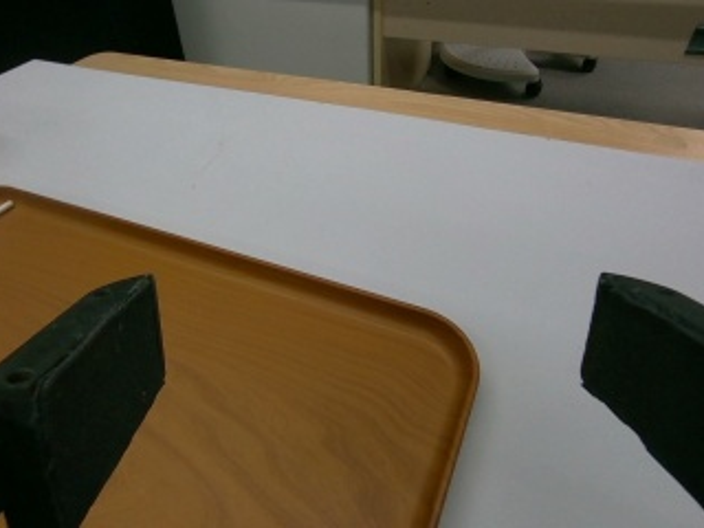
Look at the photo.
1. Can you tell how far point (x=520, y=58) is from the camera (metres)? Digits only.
1.717
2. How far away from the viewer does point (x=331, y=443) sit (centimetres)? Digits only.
20.0
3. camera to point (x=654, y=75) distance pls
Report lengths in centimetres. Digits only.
175.7
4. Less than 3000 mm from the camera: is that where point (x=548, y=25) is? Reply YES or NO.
YES.
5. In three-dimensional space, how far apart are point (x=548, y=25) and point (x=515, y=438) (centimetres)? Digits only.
126.0
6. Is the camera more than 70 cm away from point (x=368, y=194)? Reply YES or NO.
NO.
